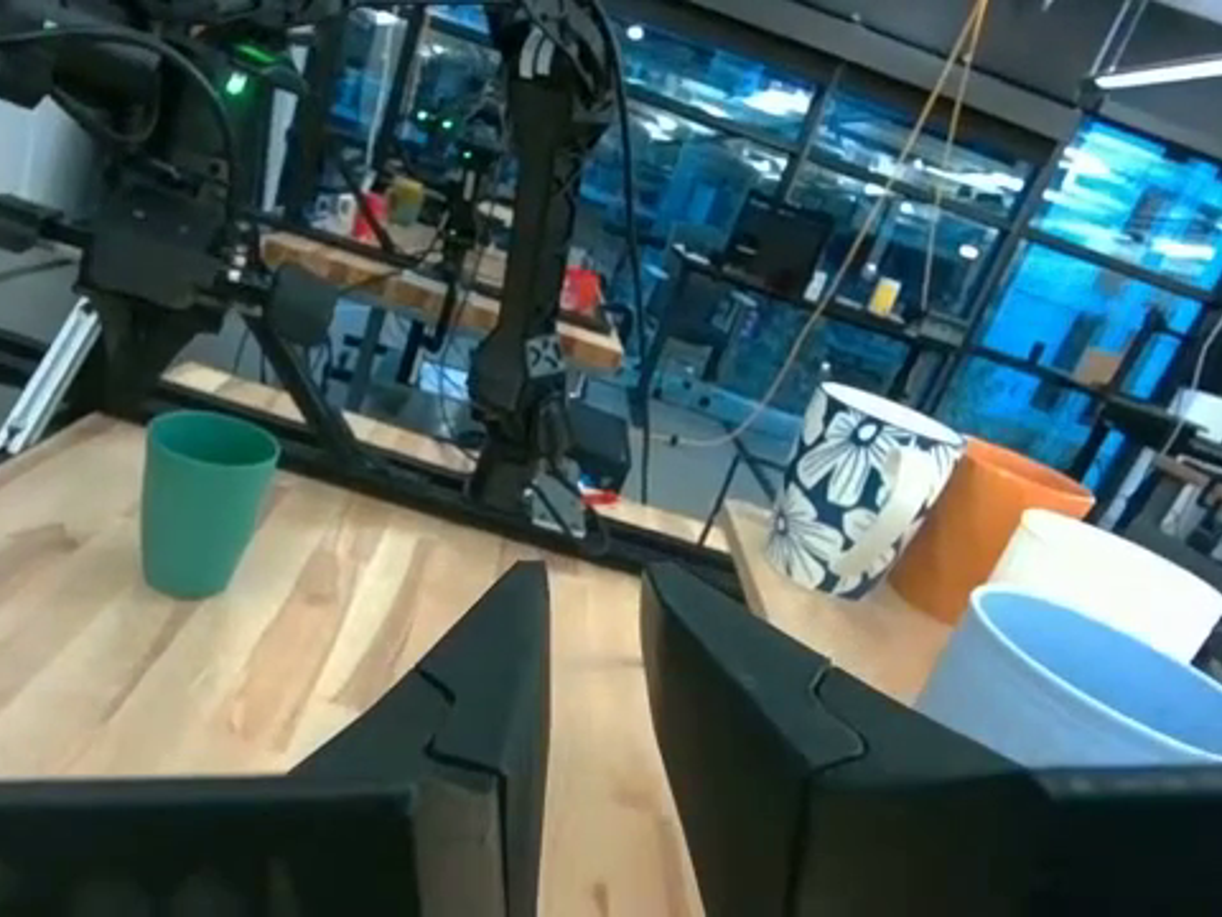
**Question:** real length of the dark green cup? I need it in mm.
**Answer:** 117 millimetres.

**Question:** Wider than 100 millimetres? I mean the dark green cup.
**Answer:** No.

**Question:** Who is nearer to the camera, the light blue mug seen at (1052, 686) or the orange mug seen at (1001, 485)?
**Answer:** The light blue mug.

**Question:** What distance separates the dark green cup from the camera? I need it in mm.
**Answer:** 500 millimetres.

